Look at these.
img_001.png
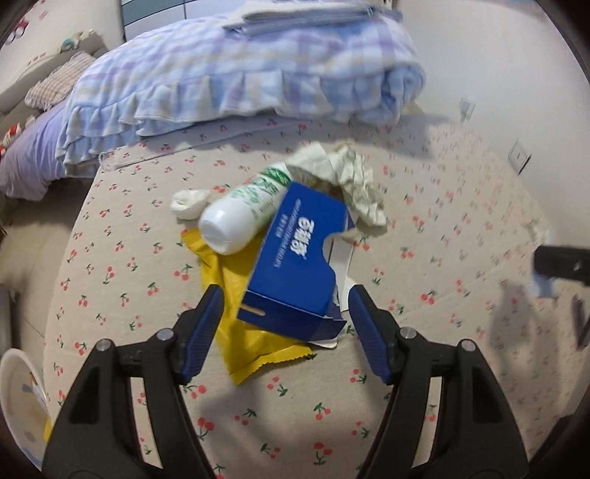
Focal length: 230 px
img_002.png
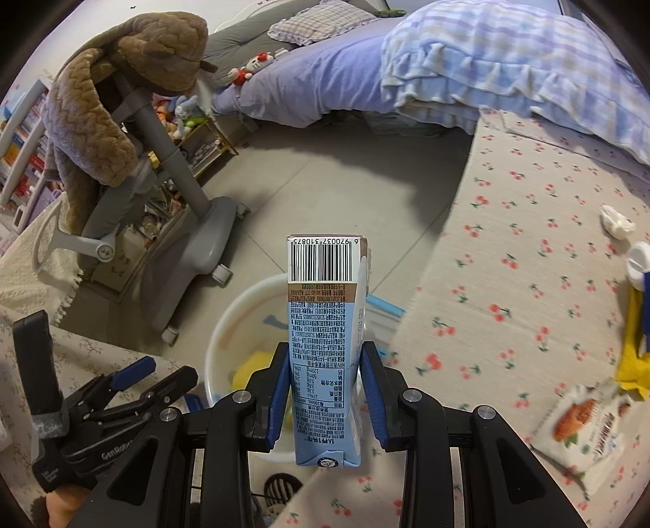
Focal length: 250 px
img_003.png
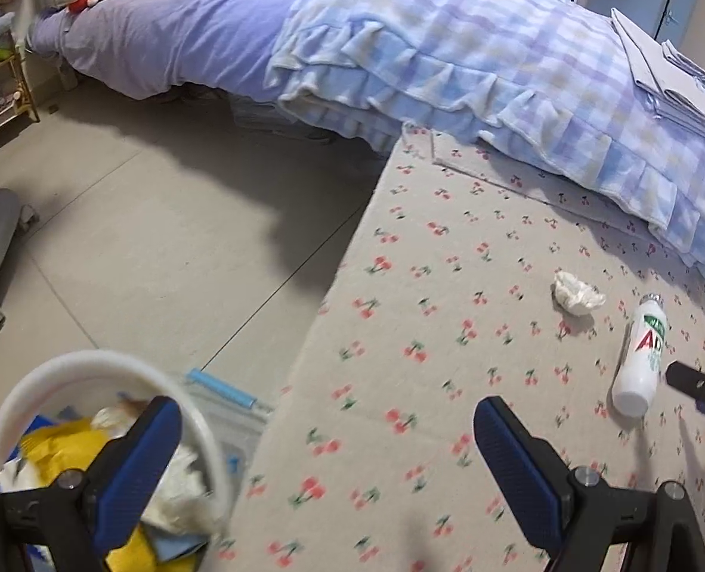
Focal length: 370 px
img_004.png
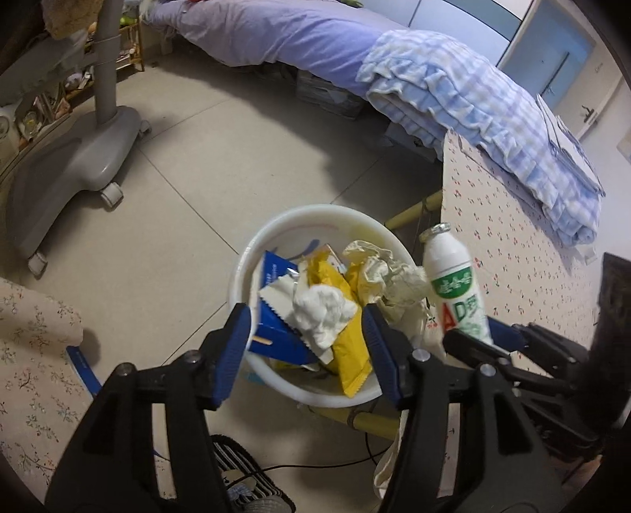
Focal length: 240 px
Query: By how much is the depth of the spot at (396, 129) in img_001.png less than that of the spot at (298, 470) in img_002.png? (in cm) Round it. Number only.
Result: 11
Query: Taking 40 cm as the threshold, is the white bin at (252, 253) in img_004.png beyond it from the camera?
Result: No
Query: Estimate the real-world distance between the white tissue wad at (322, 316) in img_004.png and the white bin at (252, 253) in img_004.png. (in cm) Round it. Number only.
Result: 8
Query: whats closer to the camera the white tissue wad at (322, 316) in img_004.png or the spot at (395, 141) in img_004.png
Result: white tissue wad at (322, 316) in img_004.png
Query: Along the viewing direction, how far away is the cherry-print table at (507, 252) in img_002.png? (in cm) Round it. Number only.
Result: 17
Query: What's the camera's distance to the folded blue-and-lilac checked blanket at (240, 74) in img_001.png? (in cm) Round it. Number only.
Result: 22
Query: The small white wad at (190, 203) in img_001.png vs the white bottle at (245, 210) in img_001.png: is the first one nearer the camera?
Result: No
